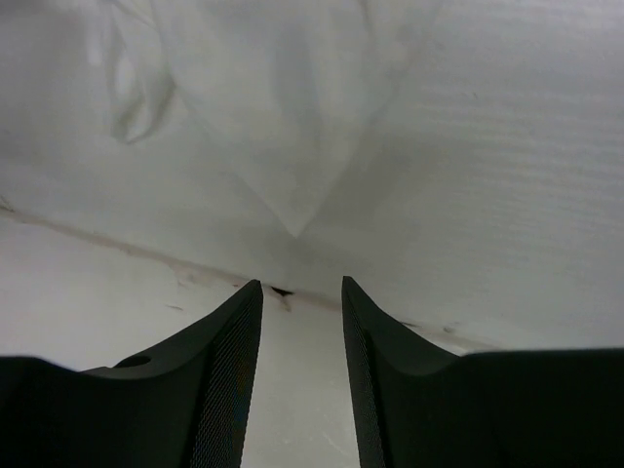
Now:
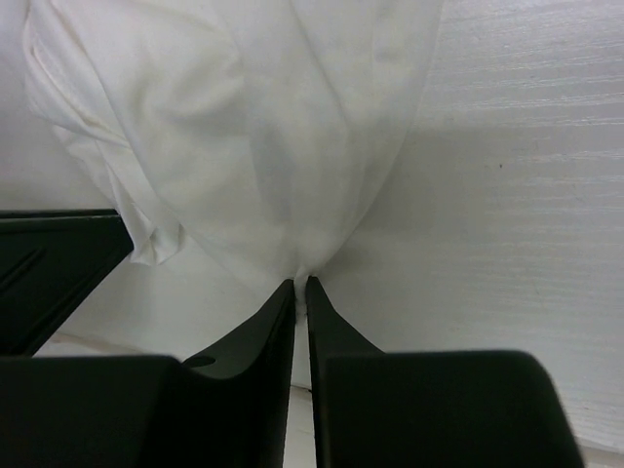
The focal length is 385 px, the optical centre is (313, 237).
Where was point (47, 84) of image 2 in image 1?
out of view
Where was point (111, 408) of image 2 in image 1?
on the gripper
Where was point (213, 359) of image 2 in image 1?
on the gripper
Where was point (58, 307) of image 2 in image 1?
moved
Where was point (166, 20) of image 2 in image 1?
out of view
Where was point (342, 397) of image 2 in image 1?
on the gripper
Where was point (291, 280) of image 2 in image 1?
moved
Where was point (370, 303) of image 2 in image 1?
[340, 211]
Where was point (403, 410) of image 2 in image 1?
on the gripper
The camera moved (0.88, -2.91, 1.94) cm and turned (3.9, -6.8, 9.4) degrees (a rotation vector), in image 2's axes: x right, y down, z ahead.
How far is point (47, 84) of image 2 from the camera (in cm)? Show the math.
In image 1: out of view, so can't triangulate
Depth by eye ≈ 14.9 cm
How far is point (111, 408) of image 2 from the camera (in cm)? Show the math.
In image 1: it moves with the camera, so can't triangulate
Depth by eye ≈ 3.1 cm
